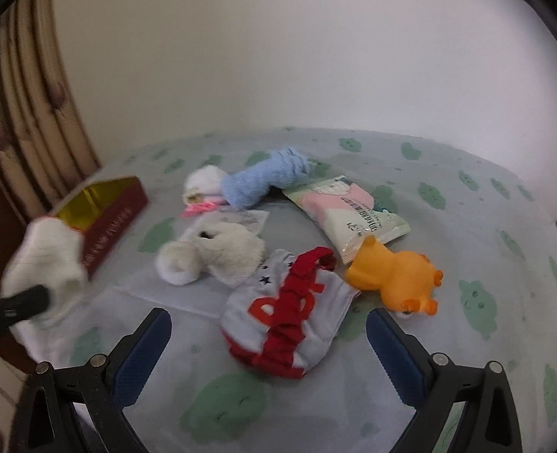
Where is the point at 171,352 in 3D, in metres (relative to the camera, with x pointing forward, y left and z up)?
(0.155, 0.087, -0.101)

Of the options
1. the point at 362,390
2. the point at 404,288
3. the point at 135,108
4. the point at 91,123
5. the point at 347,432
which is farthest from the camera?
the point at 91,123

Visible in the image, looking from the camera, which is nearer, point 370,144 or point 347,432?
point 347,432

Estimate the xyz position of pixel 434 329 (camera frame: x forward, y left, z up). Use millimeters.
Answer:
(147, -130, -81)

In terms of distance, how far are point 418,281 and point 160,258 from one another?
0.22 m

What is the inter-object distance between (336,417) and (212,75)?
2.091ft

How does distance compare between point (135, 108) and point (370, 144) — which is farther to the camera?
point (135, 108)

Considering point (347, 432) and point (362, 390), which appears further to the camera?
point (362, 390)

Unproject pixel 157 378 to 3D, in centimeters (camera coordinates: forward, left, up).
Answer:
(13.6, 9.5, -11.8)

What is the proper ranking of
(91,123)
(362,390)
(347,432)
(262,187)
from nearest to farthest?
(347,432) < (362,390) < (262,187) < (91,123)

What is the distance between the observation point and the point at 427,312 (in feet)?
0.45

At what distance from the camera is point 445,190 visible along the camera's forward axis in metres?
0.29

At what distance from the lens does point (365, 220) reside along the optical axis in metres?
0.22

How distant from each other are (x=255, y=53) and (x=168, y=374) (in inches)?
22.41

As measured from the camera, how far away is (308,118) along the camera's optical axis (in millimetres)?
497

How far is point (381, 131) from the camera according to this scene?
0.46 metres

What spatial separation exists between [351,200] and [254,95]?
0.39 m

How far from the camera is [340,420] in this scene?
10.9cm

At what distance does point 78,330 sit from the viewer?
165 mm

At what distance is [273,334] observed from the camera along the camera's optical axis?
0.13 metres

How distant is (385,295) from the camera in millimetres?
157

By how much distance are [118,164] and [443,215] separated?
2.581ft

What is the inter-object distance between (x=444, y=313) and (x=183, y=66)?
2.246ft
